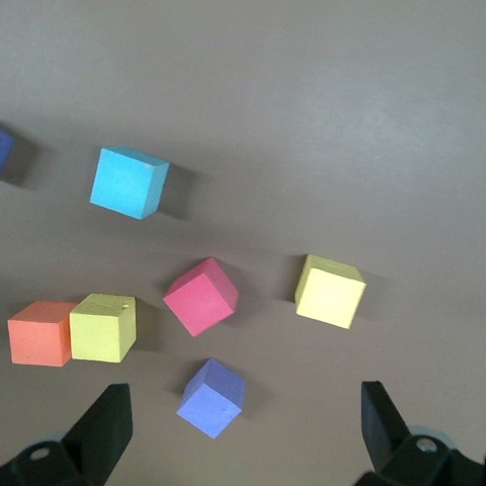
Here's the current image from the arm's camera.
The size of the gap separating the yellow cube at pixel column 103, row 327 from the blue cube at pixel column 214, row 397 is 8.7 cm.
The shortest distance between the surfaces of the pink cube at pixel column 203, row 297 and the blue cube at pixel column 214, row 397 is 6.6 cm.
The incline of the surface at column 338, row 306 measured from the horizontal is 1 degree.
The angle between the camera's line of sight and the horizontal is 74 degrees.
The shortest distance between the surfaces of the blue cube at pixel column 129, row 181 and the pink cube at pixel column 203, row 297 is 7.9 cm.
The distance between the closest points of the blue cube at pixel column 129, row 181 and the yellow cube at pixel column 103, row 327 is 12.0 cm.
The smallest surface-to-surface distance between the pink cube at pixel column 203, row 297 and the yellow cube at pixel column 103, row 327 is 5.9 cm.
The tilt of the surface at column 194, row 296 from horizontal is 1 degree.
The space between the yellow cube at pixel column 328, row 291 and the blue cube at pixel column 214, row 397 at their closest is 14.0 cm.
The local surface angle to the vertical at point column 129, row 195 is 90 degrees.
